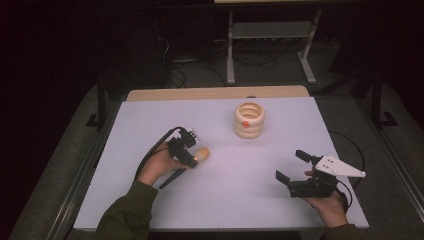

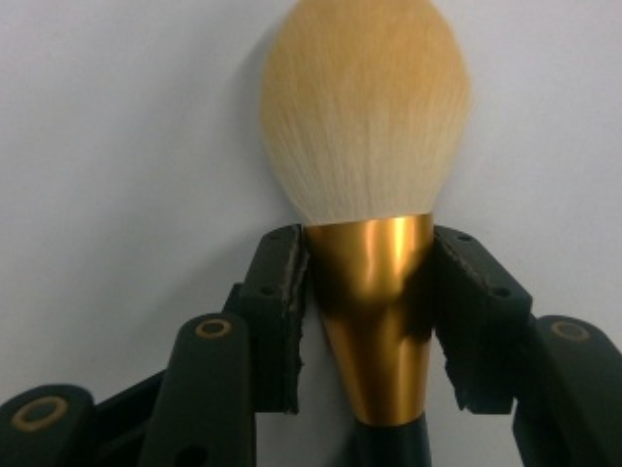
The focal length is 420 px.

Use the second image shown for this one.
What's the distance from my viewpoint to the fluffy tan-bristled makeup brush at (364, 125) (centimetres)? 7.0 cm
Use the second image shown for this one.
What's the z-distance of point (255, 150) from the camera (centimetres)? 11.2 cm
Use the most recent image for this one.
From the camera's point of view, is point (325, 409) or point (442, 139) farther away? Point (325, 409)
